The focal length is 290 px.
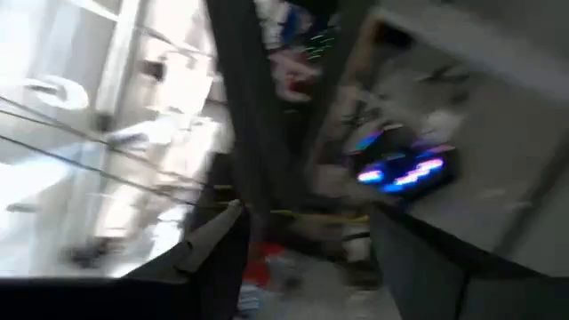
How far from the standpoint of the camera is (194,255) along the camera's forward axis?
6.4 cm

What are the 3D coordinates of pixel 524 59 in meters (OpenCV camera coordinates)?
(0.241, -0.106, 0.289)

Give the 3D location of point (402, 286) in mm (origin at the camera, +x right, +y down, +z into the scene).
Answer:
(33, 35, 80)

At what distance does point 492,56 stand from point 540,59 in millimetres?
50

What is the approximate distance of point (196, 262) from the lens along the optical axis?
6.1 centimetres

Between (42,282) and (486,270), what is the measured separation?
0.074 metres

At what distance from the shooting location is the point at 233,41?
218 millimetres

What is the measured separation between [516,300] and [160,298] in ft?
0.177

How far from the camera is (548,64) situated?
0.959 ft

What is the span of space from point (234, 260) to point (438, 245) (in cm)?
5.0

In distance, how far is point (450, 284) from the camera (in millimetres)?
60

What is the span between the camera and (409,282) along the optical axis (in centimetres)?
7.7

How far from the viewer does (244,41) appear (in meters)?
0.219

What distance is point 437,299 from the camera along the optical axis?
0.065 metres

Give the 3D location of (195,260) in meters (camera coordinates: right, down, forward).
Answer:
(-0.020, 0.021, 0.062)

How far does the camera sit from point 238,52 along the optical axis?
0.721 ft
